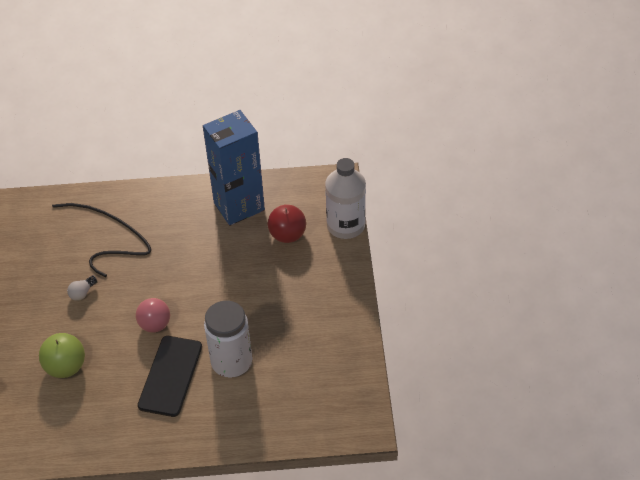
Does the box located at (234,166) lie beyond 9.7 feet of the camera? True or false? false
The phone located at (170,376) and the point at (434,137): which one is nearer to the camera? phone located at (170,376)
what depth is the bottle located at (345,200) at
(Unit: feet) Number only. 6.2
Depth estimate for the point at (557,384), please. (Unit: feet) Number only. 8.4
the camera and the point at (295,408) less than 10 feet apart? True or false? true
